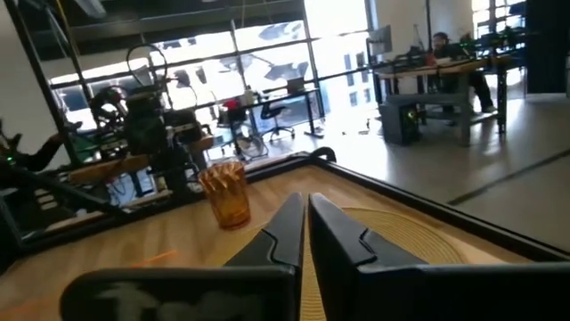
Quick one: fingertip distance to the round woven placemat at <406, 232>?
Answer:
0.373 metres.
